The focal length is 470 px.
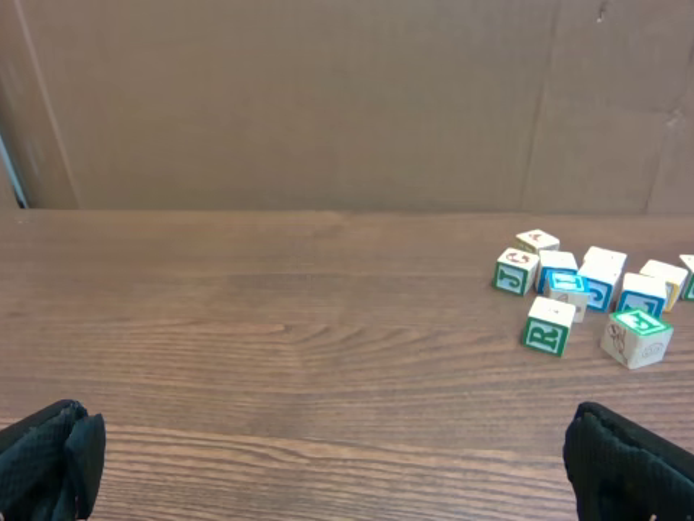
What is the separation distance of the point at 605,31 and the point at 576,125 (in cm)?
9.8

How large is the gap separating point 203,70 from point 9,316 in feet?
1.139

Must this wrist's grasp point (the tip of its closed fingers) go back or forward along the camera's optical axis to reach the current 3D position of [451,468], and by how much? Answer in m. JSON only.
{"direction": "forward", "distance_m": 0.188}

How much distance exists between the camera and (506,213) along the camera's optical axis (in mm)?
606

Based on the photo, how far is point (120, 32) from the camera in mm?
549

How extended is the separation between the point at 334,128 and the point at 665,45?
1.177 ft

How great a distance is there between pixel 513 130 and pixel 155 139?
17.87 inches

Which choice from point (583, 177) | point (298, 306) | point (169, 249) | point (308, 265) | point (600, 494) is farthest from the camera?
point (583, 177)

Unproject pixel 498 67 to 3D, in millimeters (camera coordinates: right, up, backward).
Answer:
(165, 212, -526)

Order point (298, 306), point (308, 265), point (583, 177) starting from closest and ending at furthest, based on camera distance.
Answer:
point (298, 306)
point (308, 265)
point (583, 177)

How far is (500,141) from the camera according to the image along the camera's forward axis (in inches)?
22.34

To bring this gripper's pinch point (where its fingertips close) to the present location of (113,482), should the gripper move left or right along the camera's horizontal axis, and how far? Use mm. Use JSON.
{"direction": "left", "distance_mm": 133}

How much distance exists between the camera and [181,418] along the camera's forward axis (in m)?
0.316

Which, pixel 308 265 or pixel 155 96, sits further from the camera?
pixel 155 96

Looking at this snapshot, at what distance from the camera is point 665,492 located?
70 millimetres

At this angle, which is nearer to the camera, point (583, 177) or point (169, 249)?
point (169, 249)

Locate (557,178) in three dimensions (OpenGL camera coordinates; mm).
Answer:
(254, 99, -585)

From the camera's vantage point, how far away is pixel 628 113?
54.3cm

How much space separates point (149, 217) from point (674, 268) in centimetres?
58.9

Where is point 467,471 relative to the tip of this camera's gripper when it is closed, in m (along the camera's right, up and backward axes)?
(0.078, -0.091, -0.187)

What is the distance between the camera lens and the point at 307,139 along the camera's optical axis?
58.8 cm

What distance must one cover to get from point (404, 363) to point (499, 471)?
104mm

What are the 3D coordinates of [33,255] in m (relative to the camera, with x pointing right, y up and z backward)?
(-0.374, 0.006, -0.535)

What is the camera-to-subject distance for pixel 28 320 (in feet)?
1.377

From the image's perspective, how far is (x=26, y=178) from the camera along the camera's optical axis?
0.672 meters

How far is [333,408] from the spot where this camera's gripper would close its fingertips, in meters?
0.238

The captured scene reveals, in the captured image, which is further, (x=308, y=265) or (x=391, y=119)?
(x=391, y=119)
